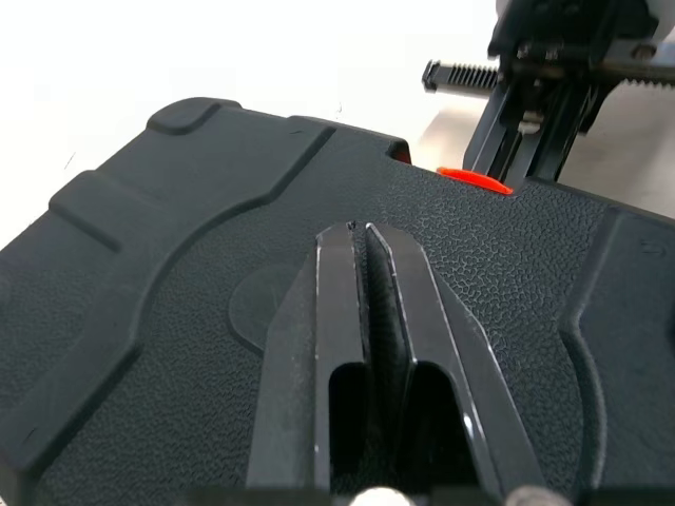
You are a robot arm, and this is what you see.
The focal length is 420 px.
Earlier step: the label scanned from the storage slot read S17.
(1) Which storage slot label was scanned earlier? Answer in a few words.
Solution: Slot label S17
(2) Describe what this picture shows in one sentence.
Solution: A dark gripper points at a large black textured plastic case on a pale surface, with a small bright orange-red part at the case's edge and black mechanical equipment behind it.
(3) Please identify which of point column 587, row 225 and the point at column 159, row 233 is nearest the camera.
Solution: point column 587, row 225
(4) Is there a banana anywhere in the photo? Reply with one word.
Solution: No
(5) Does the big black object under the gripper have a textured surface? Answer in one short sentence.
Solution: Yes, its surface is textured.
